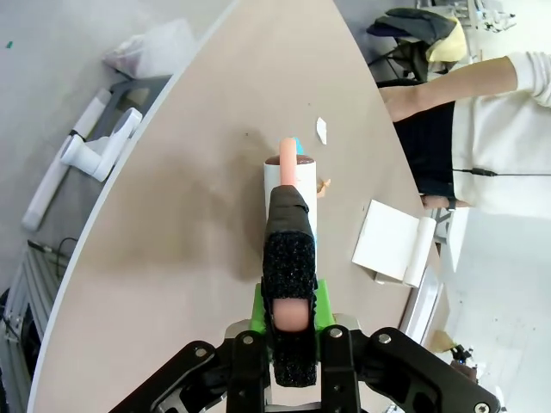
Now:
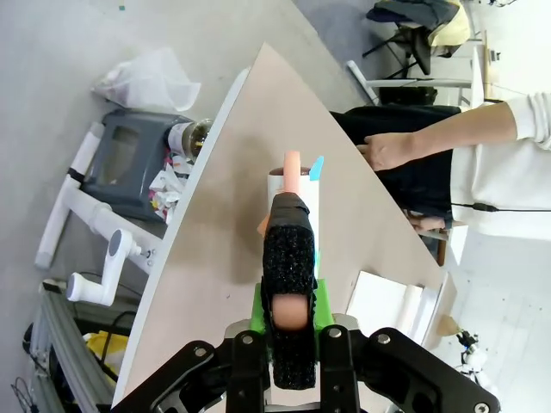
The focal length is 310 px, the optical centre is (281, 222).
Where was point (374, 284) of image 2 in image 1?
[385, 213]
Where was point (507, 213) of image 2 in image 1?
[507, 179]
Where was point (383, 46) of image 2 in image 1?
[383, 62]
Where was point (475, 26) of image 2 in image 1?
[472, 51]
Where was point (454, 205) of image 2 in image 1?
[455, 171]
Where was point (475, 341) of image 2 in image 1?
[470, 355]
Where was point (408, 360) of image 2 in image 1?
on the gripper
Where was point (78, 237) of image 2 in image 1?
[70, 202]
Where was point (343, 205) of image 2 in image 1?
[355, 111]
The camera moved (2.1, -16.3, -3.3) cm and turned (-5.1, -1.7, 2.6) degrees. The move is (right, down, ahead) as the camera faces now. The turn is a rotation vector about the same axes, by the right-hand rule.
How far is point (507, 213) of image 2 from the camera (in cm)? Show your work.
Same point in image 1: (507, 179)
Lens distortion: too large to triangulate
Depth by eye: about 61.9 cm
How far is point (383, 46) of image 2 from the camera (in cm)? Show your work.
Same point in image 1: (383, 62)
Lens distortion: too large to triangulate
Depth by eye: about 233.6 cm
